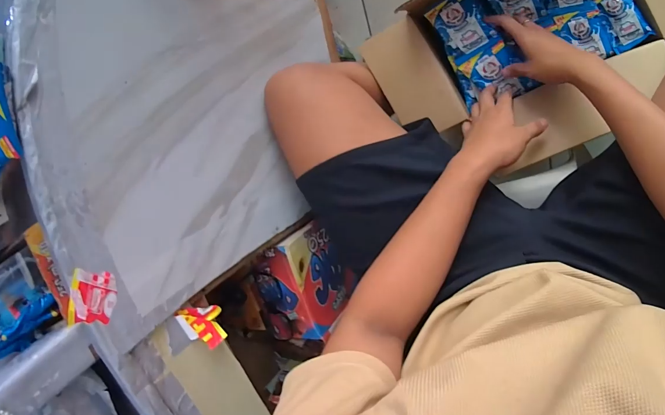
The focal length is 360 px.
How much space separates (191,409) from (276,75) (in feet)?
1.45

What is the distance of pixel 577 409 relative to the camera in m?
0.14

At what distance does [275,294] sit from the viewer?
1.799ft

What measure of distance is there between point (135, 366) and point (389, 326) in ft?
0.89

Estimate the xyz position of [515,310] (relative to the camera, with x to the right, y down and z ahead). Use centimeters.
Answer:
(16.1, 8.9, 27.8)

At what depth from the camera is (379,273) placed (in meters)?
0.38

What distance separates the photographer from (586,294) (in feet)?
0.86

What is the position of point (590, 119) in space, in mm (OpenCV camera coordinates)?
(360, -142, 407)

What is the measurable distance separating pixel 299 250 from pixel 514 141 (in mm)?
340

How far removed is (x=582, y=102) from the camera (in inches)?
16.36

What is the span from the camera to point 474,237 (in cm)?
39.1

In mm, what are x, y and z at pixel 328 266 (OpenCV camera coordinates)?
(-7, 100, 601)

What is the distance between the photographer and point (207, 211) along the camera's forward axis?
0.41 m

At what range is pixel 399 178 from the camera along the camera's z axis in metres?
0.45

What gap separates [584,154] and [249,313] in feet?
2.04

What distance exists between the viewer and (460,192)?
37.9cm

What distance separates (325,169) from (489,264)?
23.4cm

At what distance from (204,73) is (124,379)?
0.36 m
